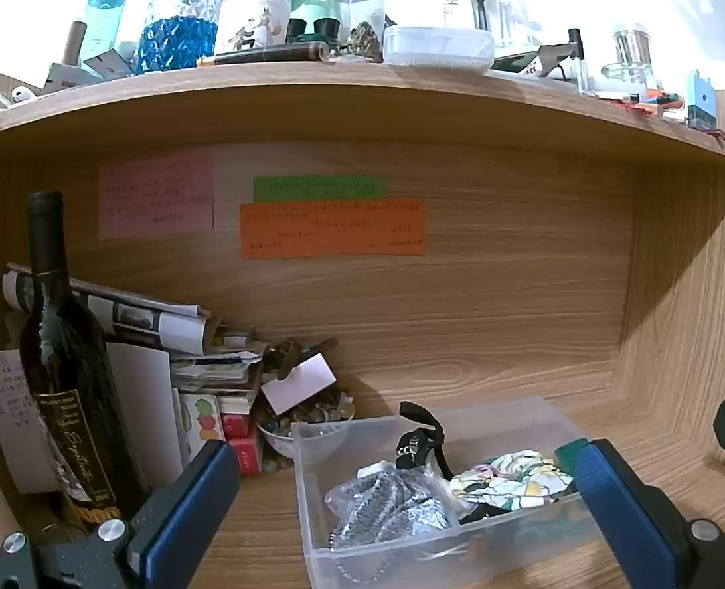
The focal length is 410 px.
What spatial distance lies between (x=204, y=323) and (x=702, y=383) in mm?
557

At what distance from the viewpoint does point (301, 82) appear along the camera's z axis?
212mm

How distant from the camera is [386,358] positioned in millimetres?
492

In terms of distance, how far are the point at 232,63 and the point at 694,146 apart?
373mm

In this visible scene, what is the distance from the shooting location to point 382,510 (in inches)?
9.66

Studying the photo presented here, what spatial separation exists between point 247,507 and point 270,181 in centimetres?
33.6

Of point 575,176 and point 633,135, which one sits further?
point 575,176

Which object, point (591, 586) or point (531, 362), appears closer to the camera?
point (591, 586)

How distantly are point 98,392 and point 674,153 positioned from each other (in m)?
0.553

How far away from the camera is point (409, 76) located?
8.60 inches

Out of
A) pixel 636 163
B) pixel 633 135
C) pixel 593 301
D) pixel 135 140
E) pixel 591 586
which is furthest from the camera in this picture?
pixel 593 301

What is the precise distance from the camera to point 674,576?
0.141 feet

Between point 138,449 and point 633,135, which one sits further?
point 138,449

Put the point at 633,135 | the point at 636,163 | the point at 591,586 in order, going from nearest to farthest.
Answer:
the point at 591,586, the point at 633,135, the point at 636,163

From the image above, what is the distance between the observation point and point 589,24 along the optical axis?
15.71 inches

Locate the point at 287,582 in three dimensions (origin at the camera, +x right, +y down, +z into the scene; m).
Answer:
(-0.066, 0.221, 0.257)

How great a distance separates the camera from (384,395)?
1.644 feet

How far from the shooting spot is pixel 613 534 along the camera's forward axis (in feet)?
0.226

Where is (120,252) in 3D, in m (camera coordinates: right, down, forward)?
(-0.283, -0.054, 0.415)

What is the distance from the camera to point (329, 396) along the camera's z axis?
445 millimetres

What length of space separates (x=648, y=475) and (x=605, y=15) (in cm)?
60.1

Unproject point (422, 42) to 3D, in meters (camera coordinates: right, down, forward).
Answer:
(0.030, -0.143, 0.197)

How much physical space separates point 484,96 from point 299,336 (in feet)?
1.093
